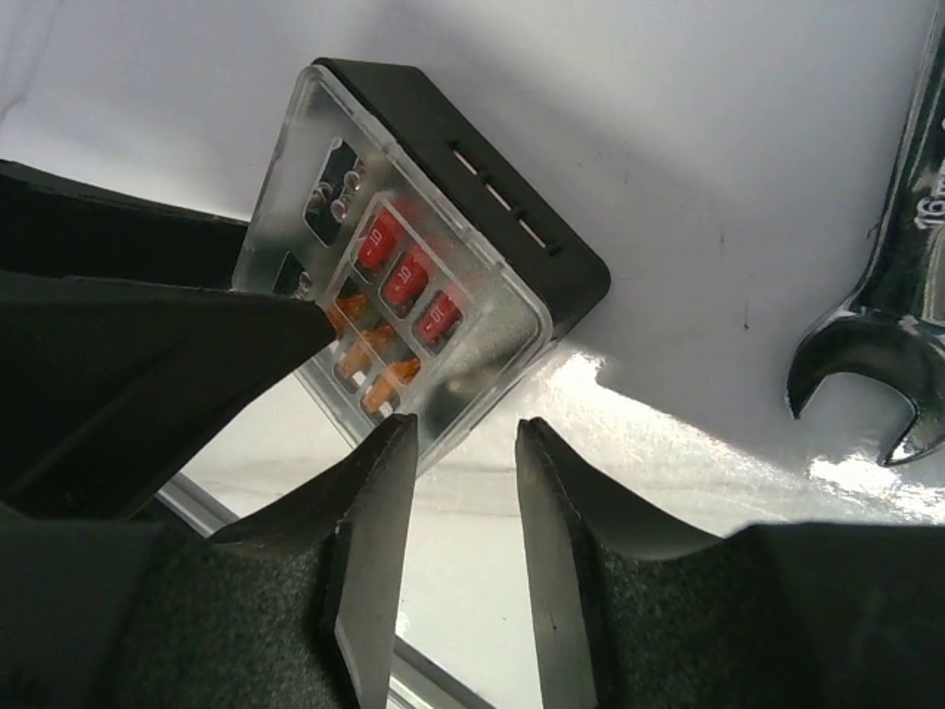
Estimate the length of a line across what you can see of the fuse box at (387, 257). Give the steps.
True size: about 8.7 cm
Edge pixels: (278, 144), (510, 386)
Size in the image = sqrt((510 - 278)^2 + (386 - 144)^2) = 335 px
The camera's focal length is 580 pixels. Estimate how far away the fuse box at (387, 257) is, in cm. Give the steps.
Distance = focal length * true size / size in the image = 580 * 8.7 / 335 = 15.1 cm
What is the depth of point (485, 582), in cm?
22.2
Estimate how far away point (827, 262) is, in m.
0.121
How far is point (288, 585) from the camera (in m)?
0.048
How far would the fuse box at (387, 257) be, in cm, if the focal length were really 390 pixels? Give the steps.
Distance = focal length * true size / size in the image = 390 * 8.7 / 335 = 10.1 cm
